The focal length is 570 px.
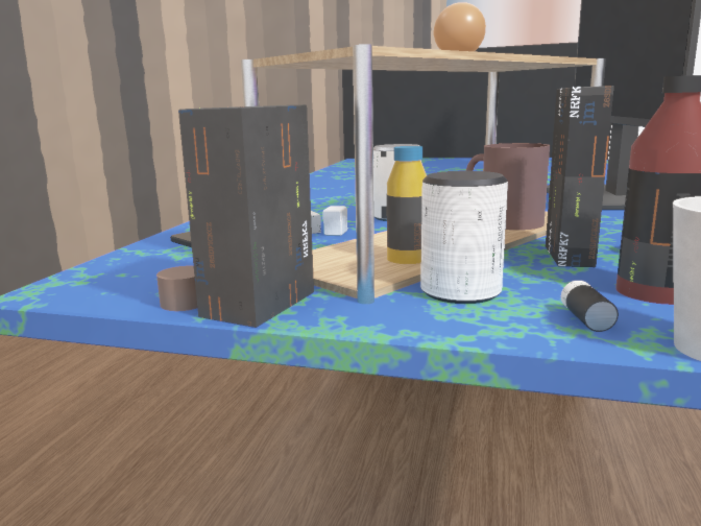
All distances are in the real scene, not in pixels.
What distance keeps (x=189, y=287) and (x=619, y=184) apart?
0.774 meters

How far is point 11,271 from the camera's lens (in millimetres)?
2552

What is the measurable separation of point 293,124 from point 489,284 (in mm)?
221

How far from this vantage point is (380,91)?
176.5cm

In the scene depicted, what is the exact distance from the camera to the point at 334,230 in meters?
0.783

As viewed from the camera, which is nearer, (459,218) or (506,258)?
(459,218)

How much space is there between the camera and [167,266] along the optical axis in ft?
2.147

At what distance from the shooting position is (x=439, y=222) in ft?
1.649

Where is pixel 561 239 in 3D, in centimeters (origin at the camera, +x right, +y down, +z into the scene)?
(22.1, -2.5, 61.5)

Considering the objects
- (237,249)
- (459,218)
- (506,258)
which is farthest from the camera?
(506,258)

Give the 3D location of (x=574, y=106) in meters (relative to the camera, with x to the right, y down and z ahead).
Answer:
(0.220, -0.154, 0.578)

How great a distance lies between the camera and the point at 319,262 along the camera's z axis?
24.82 inches

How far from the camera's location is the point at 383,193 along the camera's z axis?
860 mm

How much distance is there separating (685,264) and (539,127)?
1.385m

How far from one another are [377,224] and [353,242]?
5.64 inches

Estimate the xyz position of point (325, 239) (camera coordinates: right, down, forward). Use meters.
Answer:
(-0.033, -0.031, 0.768)

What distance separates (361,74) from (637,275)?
0.296m

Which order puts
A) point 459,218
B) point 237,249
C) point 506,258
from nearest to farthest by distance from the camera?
point 237,249, point 459,218, point 506,258

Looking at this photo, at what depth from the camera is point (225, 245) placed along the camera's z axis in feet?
1.511

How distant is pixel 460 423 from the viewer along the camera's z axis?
5.423 ft

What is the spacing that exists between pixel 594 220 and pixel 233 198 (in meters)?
0.378
